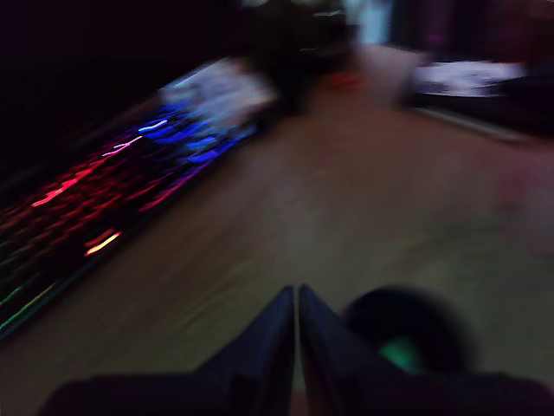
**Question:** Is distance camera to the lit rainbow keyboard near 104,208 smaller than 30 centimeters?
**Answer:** nope

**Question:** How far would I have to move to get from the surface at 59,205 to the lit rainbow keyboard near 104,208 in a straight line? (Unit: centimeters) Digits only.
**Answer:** 4.8

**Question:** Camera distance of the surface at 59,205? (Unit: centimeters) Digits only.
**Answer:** 42.4

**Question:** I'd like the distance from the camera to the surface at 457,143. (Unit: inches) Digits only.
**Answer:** 20.2

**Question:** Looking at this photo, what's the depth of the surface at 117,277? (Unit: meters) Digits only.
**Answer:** 0.407

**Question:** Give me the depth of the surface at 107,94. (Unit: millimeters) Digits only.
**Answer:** 387

